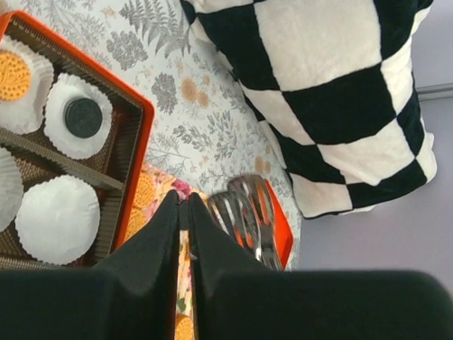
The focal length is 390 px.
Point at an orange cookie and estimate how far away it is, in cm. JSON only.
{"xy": [150, 192], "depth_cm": 52.5}
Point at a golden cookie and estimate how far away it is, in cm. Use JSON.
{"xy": [9, 78], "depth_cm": 37.5}
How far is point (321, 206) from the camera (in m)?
0.905
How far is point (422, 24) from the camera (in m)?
0.734
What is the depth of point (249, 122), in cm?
78.8
